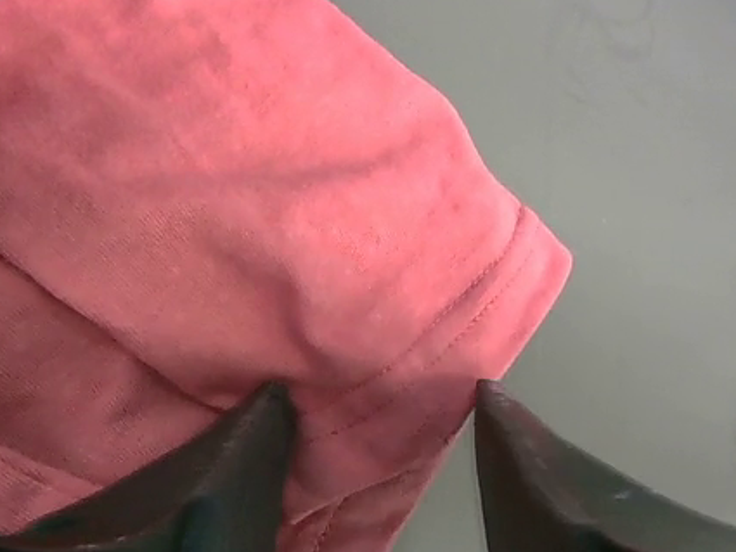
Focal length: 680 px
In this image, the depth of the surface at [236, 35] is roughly 15.1 cm.
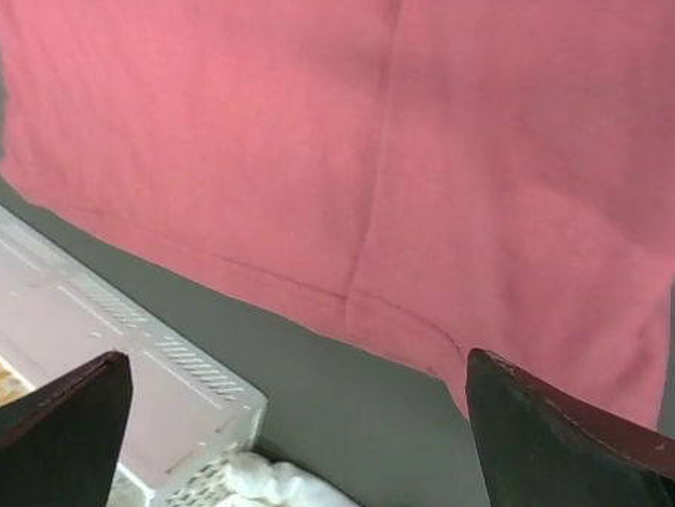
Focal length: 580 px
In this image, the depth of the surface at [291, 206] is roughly 27.1 cm.
